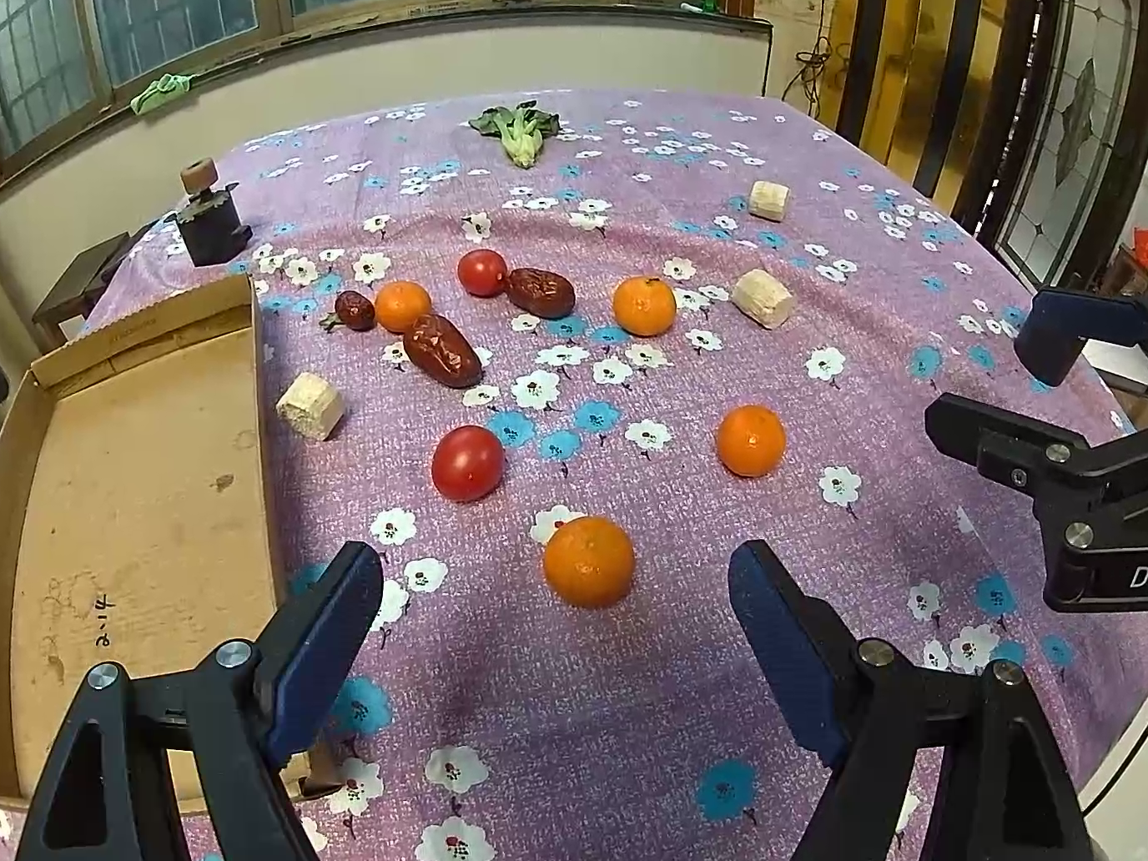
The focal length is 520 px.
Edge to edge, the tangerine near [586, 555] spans 32 mm.
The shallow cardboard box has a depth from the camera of 188 mm.
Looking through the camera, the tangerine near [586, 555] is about 176 mm away.
